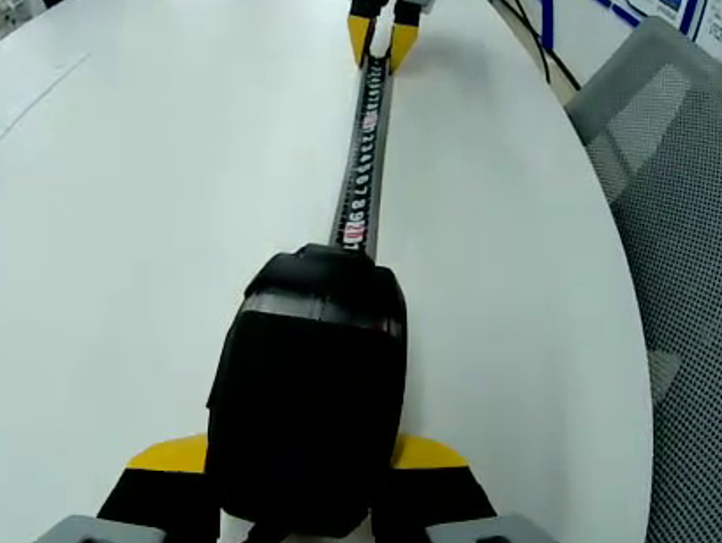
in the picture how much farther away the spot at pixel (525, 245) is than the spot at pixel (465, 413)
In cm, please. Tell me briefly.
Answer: 5.7 centimetres.
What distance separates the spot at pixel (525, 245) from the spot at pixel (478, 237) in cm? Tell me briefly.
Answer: 3.2 centimetres or so.
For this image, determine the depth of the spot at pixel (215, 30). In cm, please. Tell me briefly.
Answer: Looks like 36.3 centimetres.
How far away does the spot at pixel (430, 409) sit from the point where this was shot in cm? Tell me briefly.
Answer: 15.5 centimetres.
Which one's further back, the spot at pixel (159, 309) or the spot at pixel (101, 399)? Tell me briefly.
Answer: The spot at pixel (159, 309).
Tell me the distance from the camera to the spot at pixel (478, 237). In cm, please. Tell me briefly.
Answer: About 21.1 centimetres.
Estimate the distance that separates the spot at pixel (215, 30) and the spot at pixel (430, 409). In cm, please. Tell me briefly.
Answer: 45.9 centimetres
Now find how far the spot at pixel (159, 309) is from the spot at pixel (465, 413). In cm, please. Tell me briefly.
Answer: Just about 15.5 centimetres.
